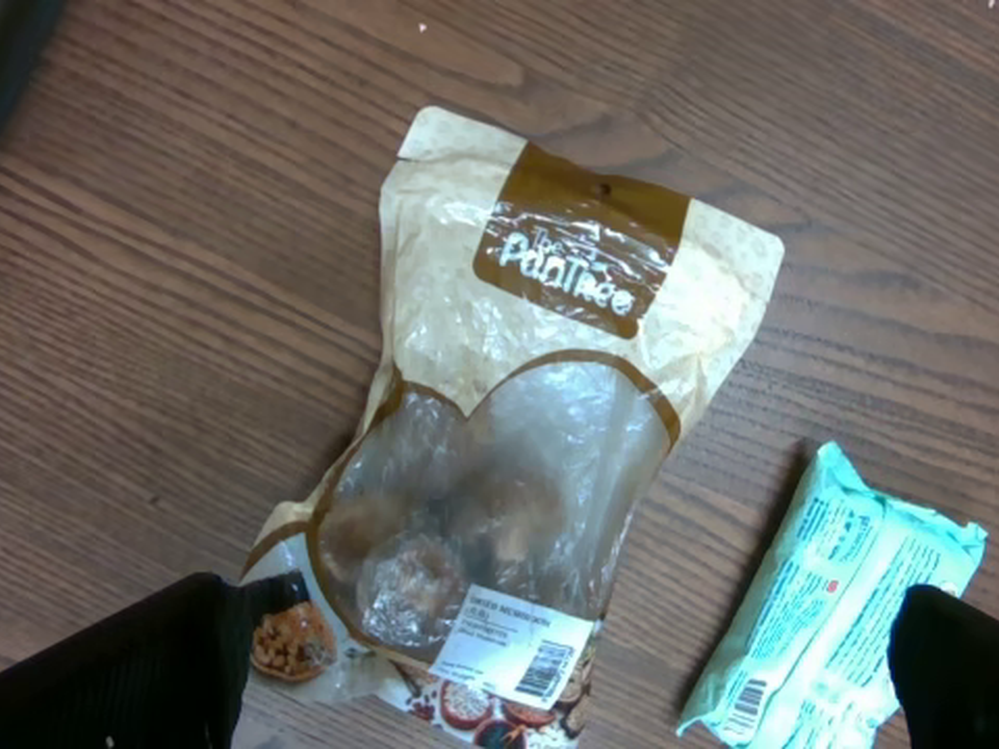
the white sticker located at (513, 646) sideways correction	left by 18 mm
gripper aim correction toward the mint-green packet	right by 91 mm and down by 153 mm
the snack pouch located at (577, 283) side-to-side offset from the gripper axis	right by 5 mm
